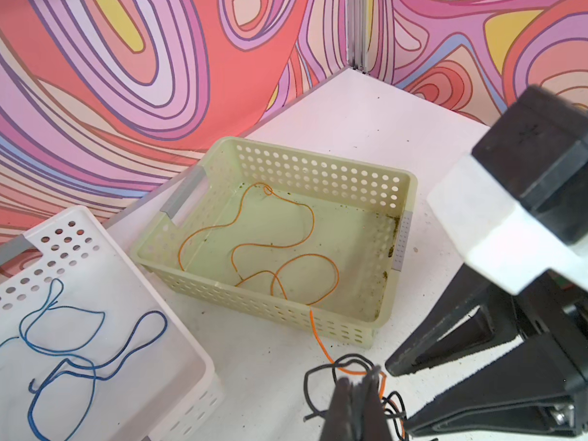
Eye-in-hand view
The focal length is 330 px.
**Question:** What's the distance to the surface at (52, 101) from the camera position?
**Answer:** 18.7 in

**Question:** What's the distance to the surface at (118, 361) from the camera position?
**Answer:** 16.3 in

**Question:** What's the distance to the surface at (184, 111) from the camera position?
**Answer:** 23.2 in

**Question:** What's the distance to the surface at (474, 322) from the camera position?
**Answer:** 6.9 in

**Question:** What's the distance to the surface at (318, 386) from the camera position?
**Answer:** 14.1 in

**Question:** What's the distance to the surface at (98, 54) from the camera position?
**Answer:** 18.9 in

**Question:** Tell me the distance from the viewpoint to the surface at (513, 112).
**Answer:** 3.3 in

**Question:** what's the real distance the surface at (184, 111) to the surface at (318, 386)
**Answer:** 18.1 in

